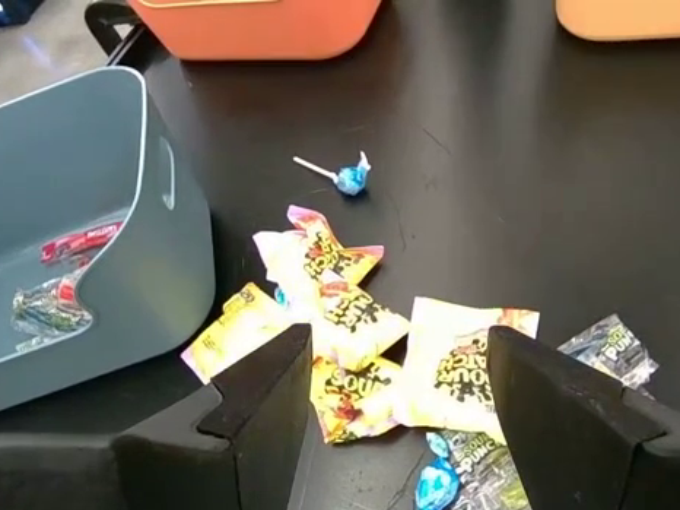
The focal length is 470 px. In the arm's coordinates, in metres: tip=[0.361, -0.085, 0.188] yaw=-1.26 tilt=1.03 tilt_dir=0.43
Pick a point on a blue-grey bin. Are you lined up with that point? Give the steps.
Blue-grey bin: pixel (63, 162)
Where the gripper would land if lowered vertically: (445, 504)
Offset right in the picture ≈ -0.270 m
Offset up in the picture ≈ 0.248 m
Picture right, in the arm's axes = (cos(yaw), sin(yaw)) = (cos(-1.26), sin(-1.26)) = (0.306, -0.952)
Picture up, in the arm's axes = (-sin(yaw), cos(yaw)) = (0.952, 0.306)
Move = offset right × picture right + offset up × picture up = -0.270 × (0.306, -0.952) + 0.248 × (0.952, 0.306) = (0.153, 0.333) m
Target = tip + move = (0.361, -0.085) + (0.153, 0.333) = (0.514, 0.248) m
Distance to move = √(0.153² + 0.333²) = 0.366 m
Lined up (within 0.02 m)? 0.366 ≥ 0.02, so no
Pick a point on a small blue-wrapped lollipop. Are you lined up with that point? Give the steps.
Small blue-wrapped lollipop: pixel (348, 180)
Where the gripper would land if lowered vertically: (445, 504)
Offset right in the picture ≈ -0.046 m
Offset up in the picture ≈ 0.225 m
Picture right, in the arm's axes = (cos(yaw), sin(yaw)) = (cos(-1.26), sin(-1.26)) = (0.306, -0.952)
Picture up, in the arm's axes = (-sin(yaw), cos(yaw)) = (0.952, 0.306)
Move = offset right × picture right + offset up × picture up = -0.046 × (0.306, -0.952) + 0.225 × (0.952, 0.306) = (0.200, 0.113) m
Target = tip + move = (0.361, -0.085) + (0.200, 0.113) = (0.561, 0.028) m
Distance to move = √(0.200² + 0.113²) = 0.230 m
Lined up (within 0.02 m)? 0.230 ≥ 0.02, so no
